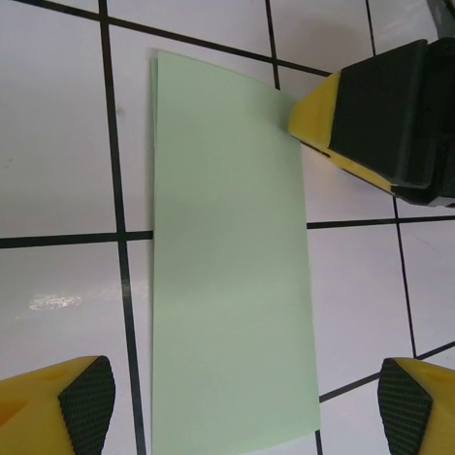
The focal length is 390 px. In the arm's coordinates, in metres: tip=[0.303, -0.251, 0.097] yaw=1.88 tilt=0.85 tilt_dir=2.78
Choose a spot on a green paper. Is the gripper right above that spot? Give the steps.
Green paper: at (235, 383)
Going straight down, the gripper lands at: (129, 342)
Error right in the picture ~ 0.055 m
Error up in the picture ~ -0.023 m
Picture right, in the arm's axes = (cos(yaw), sin(yaw)) = (cos(1.88), sin(1.88)) = (-0.304, 0.953)
Picture up, in the arm's axes = (-sin(yaw), cos(yaw)) = (-0.953, -0.304)
Move = error right * picture right + error up * picture up = 0.055 * (-0.304, 0.953) + (-0.023) * (-0.953, -0.304) = (0.005, 0.059) m
New position = tip + move = (0.303, -0.251) + (0.005, 0.059) = (0.308, -0.192) m
Length of the move = sqrt(0.005**2 + 0.059**2) = 0.059 m
Lined up (within 0.02 m)? 0.059 >= 0.02, so no
